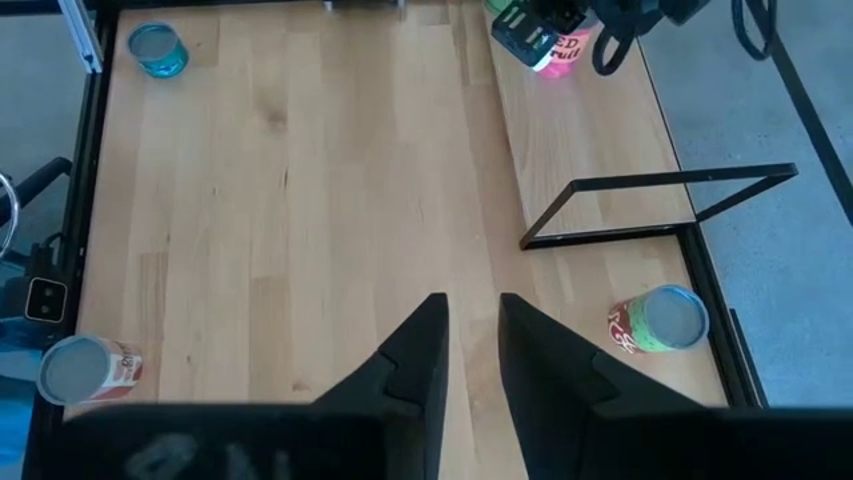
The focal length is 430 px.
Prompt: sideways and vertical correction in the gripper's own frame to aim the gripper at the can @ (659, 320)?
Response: Move 22.0cm to the right and 17.2cm down.

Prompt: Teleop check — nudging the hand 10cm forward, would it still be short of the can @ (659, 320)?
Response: Yes.

